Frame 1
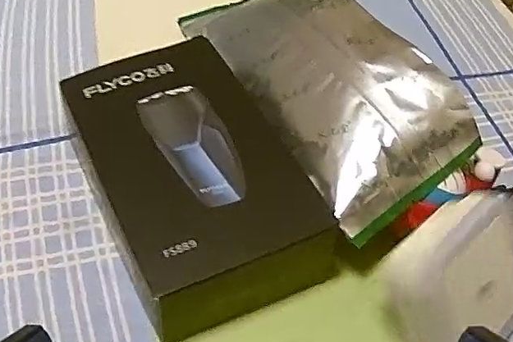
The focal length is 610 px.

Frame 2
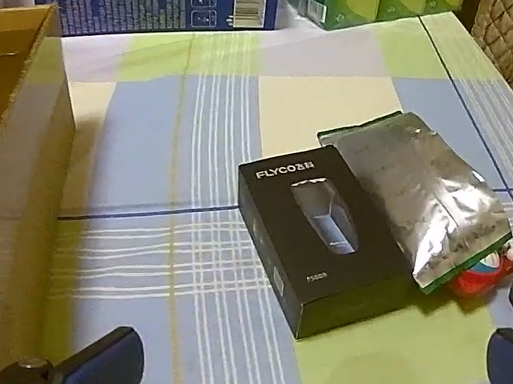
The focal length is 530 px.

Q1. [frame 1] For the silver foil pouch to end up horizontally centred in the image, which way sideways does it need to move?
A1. left

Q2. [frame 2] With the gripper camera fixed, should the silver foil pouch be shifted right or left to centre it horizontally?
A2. left

